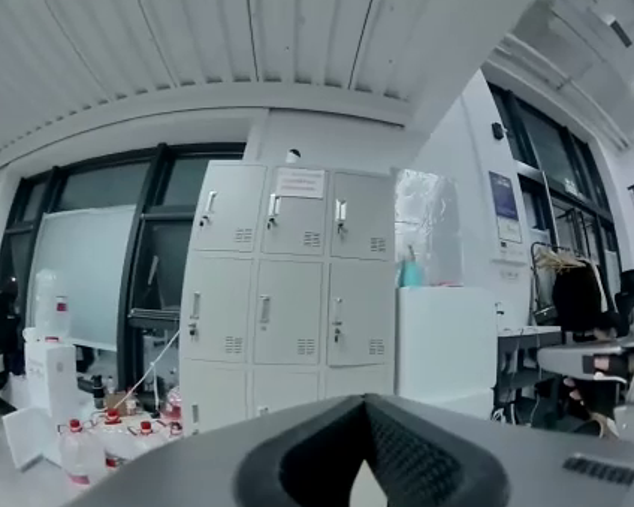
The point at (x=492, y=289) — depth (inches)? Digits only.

55.9

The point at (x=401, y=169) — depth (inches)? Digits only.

47.6

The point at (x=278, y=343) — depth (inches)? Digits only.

34.3

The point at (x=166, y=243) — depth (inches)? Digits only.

73.6

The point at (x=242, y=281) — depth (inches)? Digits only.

36.9

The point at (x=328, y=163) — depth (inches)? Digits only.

63.7

